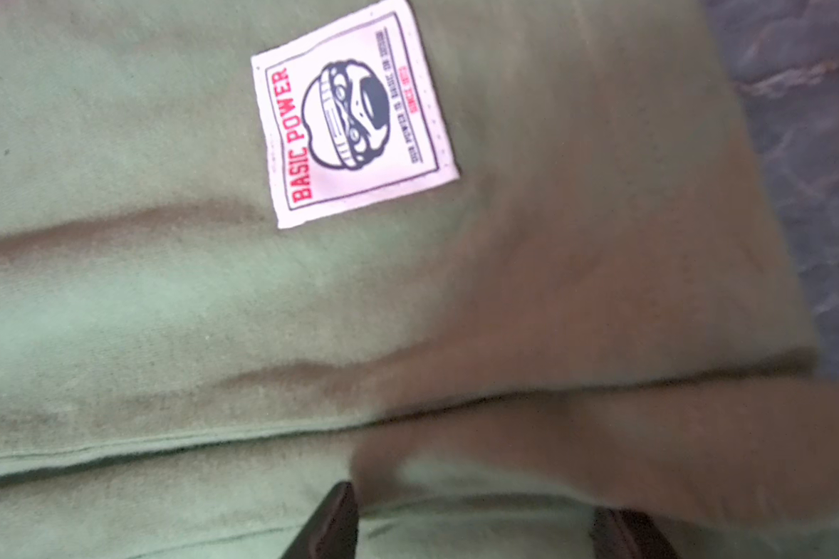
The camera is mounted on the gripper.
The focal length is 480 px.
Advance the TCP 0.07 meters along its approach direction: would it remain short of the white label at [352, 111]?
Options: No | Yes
No
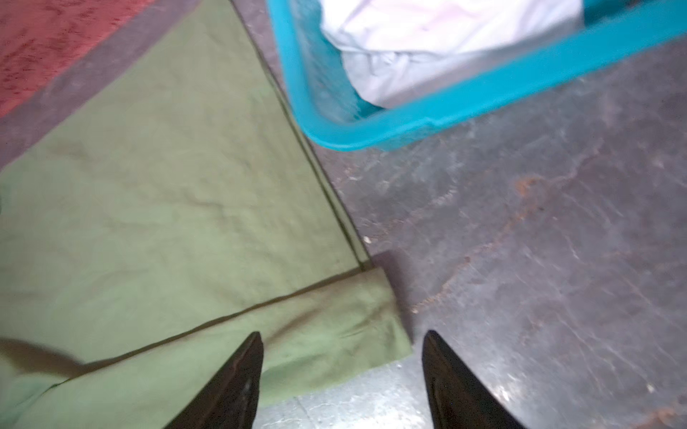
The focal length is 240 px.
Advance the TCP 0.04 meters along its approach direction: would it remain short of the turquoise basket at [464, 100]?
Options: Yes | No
Yes
